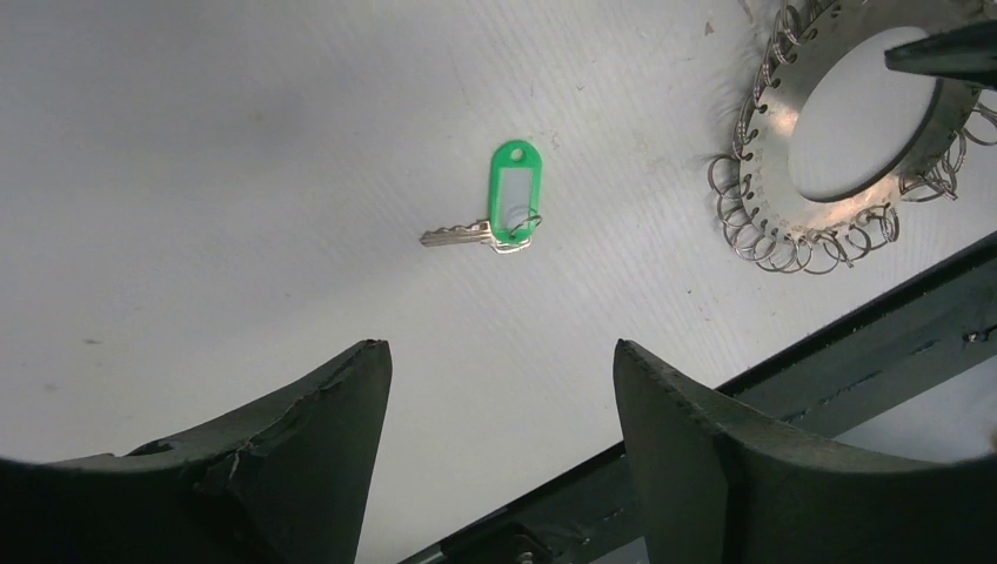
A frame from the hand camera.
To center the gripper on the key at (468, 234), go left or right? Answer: Left
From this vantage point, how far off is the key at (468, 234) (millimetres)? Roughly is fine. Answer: Roughly 244 millimeters
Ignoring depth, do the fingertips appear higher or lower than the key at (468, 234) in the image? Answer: Lower
